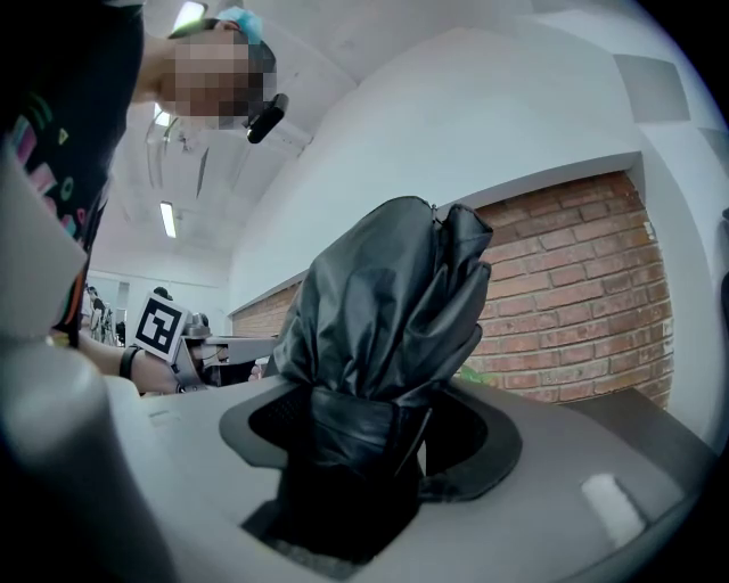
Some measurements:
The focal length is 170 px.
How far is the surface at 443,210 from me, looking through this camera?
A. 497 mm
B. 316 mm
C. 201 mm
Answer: A
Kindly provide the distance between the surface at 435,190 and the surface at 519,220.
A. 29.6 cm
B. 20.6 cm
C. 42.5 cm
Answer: A
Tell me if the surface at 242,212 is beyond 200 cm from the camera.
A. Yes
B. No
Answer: A
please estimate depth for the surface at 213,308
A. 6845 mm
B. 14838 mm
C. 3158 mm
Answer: C
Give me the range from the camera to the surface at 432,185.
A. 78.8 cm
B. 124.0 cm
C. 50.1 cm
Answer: C
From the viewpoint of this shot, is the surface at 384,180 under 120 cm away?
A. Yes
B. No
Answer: A
